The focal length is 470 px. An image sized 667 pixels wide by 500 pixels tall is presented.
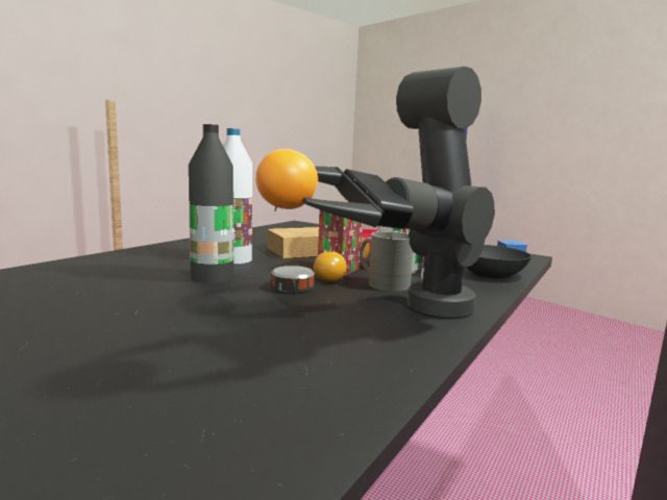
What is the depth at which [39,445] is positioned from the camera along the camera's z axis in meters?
0.423

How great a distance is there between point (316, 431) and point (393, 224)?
288 millimetres

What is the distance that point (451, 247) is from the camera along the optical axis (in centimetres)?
76.8

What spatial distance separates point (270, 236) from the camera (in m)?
1.265

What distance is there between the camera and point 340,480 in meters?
0.394

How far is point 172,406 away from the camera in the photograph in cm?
49.4

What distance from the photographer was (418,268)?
3.628 ft

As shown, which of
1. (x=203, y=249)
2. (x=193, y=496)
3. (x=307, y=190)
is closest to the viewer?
(x=193, y=496)

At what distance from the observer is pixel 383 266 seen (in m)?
0.936

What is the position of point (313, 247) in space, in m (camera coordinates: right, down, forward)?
(-0.053, -0.007, 1.212)

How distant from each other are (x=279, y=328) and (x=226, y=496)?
35.8cm

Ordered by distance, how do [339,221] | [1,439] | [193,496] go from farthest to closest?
1. [339,221]
2. [1,439]
3. [193,496]

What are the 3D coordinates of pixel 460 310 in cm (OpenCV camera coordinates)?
(21.5, 10.3, 79.5)

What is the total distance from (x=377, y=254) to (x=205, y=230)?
0.343m

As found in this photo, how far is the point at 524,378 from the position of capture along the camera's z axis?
2544 mm

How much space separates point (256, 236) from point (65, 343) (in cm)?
84.1

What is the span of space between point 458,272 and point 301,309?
0.277 m

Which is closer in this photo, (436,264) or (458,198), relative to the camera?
(458,198)

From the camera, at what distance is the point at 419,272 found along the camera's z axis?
43.38 inches

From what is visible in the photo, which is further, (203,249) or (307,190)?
(203,249)

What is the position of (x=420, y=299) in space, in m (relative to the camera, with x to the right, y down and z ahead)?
(0.150, 0.085, 0.808)

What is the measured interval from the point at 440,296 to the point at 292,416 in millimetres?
400
